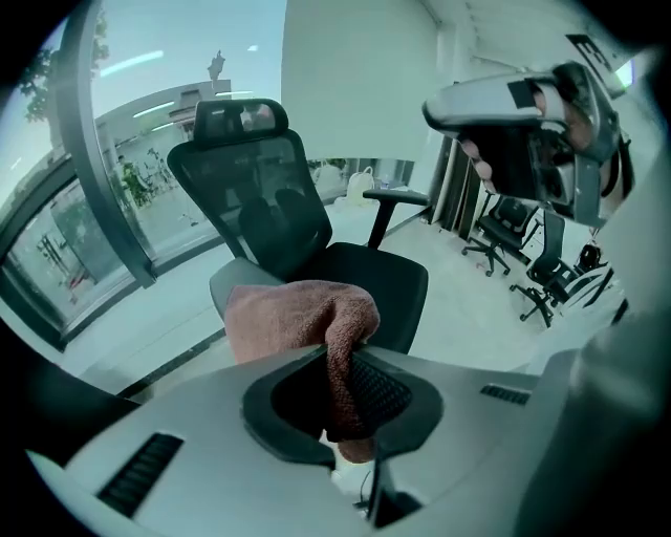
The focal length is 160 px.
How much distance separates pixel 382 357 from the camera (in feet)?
0.280

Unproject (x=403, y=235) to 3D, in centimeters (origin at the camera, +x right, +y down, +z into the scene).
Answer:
(75.4, -36.4, 167.0)

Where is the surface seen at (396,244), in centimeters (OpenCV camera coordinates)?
(61.5, -23.2, 152.2)

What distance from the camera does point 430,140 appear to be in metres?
1.398

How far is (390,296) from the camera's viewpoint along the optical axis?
52.1cm

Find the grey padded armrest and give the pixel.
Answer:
[230, 285]

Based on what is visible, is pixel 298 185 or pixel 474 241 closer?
pixel 298 185

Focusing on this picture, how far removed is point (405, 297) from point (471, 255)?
1.721 m

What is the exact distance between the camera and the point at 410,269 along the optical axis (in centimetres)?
60.1

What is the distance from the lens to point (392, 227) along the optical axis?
160.5 cm

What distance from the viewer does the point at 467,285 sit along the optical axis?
1.193m

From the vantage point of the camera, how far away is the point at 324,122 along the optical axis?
26.85 inches

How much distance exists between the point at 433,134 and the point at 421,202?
1813mm

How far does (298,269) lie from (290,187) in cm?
33.4

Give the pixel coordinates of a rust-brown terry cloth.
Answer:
[303,324]

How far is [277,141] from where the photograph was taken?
49.7 centimetres

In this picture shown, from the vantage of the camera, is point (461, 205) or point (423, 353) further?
point (461, 205)

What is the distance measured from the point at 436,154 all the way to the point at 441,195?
52.5 centimetres

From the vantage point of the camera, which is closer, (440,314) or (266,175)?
(266,175)
